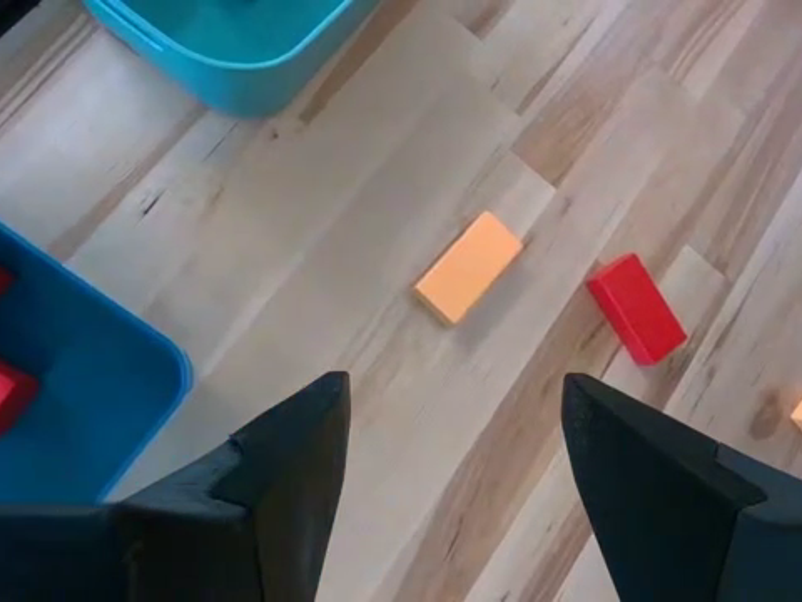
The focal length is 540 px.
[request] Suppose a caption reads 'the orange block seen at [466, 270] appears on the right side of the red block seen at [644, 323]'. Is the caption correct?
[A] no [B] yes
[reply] A
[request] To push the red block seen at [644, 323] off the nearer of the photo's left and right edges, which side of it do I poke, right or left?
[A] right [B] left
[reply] B
